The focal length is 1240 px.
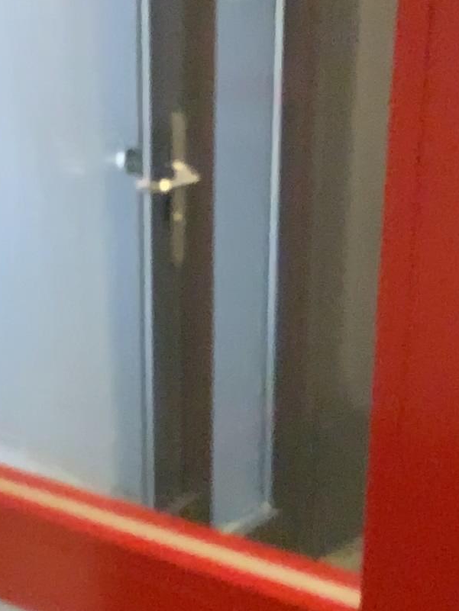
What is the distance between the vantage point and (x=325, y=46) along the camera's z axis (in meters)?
2.70

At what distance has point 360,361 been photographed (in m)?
2.88

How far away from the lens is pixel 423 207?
2.30ft

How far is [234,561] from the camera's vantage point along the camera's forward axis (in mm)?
893

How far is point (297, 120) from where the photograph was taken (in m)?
2.78

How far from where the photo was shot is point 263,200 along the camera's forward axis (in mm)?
2859

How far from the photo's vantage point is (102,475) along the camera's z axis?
1869 mm

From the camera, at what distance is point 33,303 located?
63.1 inches

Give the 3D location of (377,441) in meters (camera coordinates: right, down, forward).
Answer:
(0.09, 0.08, 0.76)

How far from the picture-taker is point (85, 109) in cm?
165
